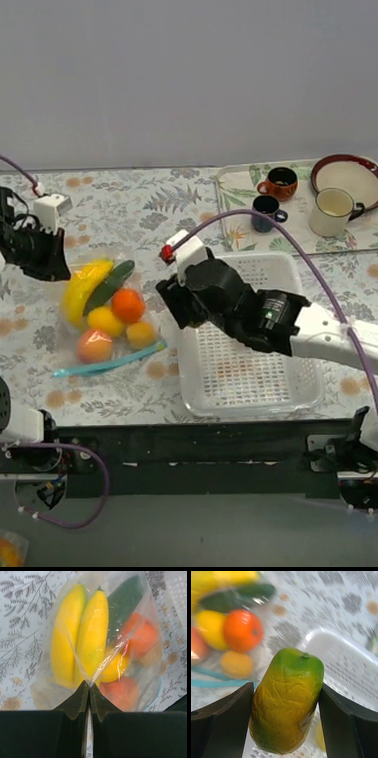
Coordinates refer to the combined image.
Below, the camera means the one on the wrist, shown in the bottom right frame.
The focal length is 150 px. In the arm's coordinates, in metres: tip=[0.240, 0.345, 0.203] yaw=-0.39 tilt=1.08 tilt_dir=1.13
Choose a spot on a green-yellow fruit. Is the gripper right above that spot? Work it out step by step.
Green-yellow fruit: at (287, 699)
Spot straight below the gripper: (285, 685)
Error right in the image ≈ -0.001 m
Error up in the image ≈ -0.012 m
Image right, in the arm's axes = (cos(yaw), sin(yaw)) = (cos(-0.39), sin(-0.39)) = (0.925, -0.380)
Image up, in the arm's axes = (-sin(yaw), cos(yaw)) = (0.380, 0.925)
Move = error right × image right + error up × image up = -0.001 × (0.925, -0.380) + (-0.012) × (0.380, 0.925) = (-0.005, -0.011) m
Target = tip + move = (0.240, 0.345) + (-0.005, -0.011) = (0.235, 0.334) m
Distance to move = √((-0.005)² + (-0.011)²) = 0.012 m
Lined up (within 0.02 m)? 0.012 < 0.02, so yes
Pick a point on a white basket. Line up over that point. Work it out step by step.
White basket: at (345, 664)
Spot straight below the gripper: (285, 685)
Error right in the image ≈ 0.126 m
Error up in the image ≈ 0.053 m
Image right, in the arm's axes = (cos(yaw), sin(yaw)) = (cos(-0.39), sin(-0.39)) = (0.925, -0.380)
Image up, in the arm's axes = (-sin(yaw), cos(yaw)) = (0.380, 0.925)
Move = error right × image right + error up × image up = 0.126 × (0.925, -0.380) + 0.053 × (0.380, 0.925) = (0.137, 0.001) m
Target = tip + move = (0.240, 0.345) + (0.137, 0.001) = (0.377, 0.346) m
Distance to move = √(0.137² + 0.001²) = 0.137 m
Lined up before the move (within 0.02 m)? 0.137 ≥ 0.02, so no
